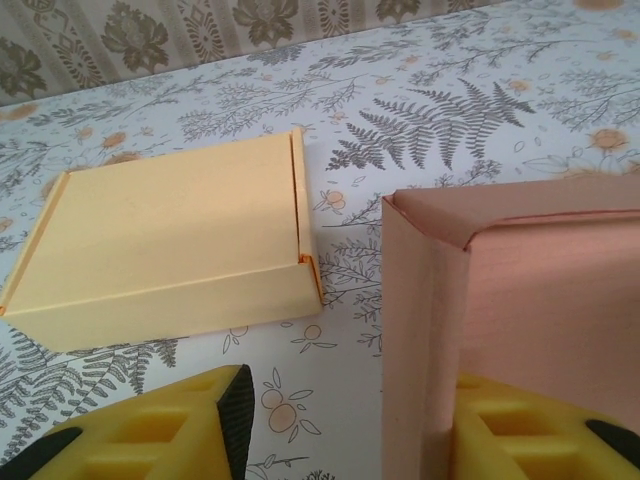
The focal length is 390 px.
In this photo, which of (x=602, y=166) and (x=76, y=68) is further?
(x=76, y=68)

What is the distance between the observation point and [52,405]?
191 mm

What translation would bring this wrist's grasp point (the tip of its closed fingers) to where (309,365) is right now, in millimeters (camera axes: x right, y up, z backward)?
(-8, -25, -92)

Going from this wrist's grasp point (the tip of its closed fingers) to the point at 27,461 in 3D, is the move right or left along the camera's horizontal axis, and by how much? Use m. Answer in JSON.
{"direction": "left", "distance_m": 0.044}

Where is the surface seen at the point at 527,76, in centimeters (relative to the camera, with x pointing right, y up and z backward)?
(16.4, 13.2, -30.9)

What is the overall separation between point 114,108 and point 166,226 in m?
0.239

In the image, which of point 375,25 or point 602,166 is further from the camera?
point 375,25

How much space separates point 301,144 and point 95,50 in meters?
0.332

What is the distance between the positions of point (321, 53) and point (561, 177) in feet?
0.823

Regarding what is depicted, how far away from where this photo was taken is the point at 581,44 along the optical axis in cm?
32.7

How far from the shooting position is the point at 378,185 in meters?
0.255

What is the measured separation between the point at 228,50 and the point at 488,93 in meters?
0.285

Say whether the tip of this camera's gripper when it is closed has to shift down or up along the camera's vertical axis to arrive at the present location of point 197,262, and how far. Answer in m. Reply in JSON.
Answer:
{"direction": "up", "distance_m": 0.024}

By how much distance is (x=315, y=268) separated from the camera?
0.184 metres

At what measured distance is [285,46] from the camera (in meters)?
0.400

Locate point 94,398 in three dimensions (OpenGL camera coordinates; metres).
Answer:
(-0.113, -0.078, -0.190)

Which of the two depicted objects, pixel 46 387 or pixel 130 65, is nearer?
pixel 46 387

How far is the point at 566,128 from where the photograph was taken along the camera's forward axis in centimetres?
26.5

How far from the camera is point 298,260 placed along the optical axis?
172mm

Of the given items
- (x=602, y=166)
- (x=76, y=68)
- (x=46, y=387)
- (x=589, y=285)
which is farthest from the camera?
(x=76, y=68)

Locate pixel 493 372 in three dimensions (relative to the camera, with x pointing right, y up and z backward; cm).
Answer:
(4.9, -3.8, -11.2)

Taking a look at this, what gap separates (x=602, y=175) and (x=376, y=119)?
154mm

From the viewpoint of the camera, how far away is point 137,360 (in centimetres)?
20.0

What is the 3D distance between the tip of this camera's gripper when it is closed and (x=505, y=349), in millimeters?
53

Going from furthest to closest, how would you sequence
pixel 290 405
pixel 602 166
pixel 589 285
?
pixel 602 166 > pixel 290 405 > pixel 589 285

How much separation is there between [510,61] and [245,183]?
0.260 metres

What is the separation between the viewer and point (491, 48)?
34.3 centimetres
